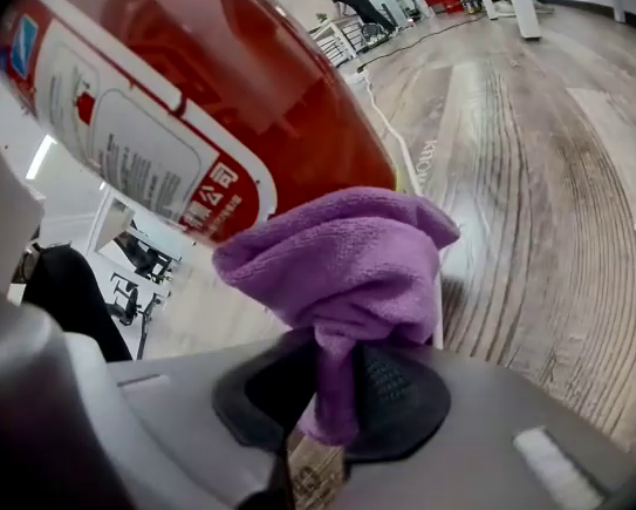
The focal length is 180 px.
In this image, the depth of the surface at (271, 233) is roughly 8.2 centimetres.
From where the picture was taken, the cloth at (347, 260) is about 7.9 centimetres away.
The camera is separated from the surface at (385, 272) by 7.3 centimetres.
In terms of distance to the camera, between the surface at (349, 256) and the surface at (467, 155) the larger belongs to the surface at (467, 155).
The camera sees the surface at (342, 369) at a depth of 8.7 centimetres.
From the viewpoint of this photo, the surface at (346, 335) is 8.6 centimetres away.
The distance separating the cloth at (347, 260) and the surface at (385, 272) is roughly 1.8 centimetres.
